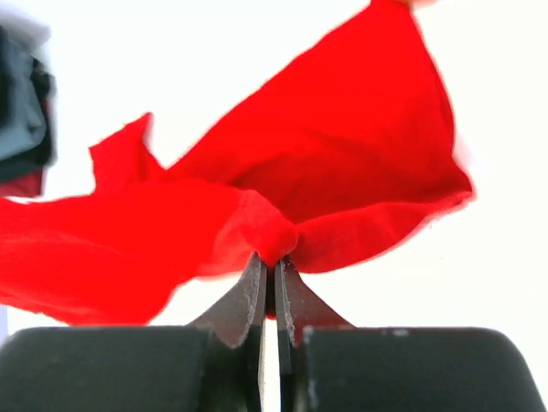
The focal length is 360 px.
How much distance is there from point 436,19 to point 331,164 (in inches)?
6.91

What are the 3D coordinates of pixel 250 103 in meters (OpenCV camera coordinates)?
(-0.030, -0.128, 0.452)

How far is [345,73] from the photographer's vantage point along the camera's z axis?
15.48 inches

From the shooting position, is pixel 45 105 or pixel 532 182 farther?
pixel 45 105

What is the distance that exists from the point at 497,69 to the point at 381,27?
0.12m

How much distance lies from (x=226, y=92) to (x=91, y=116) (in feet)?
1.00

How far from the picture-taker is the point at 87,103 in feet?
2.14

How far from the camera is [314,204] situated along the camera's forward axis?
0.40 meters

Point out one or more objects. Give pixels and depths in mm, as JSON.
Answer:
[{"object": "shirt", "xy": [324, 164], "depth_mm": 392}]

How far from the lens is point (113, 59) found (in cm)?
62.2

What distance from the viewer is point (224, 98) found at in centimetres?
48.6

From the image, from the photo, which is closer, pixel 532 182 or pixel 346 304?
pixel 532 182

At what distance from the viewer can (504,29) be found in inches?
12.72

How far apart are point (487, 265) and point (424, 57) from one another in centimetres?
20.9

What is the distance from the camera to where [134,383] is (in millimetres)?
31

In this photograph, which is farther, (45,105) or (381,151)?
(45,105)

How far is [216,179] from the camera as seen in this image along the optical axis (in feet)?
1.50

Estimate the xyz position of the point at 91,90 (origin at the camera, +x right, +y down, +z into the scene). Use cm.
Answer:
(-33.3, -21.1, 65.1)
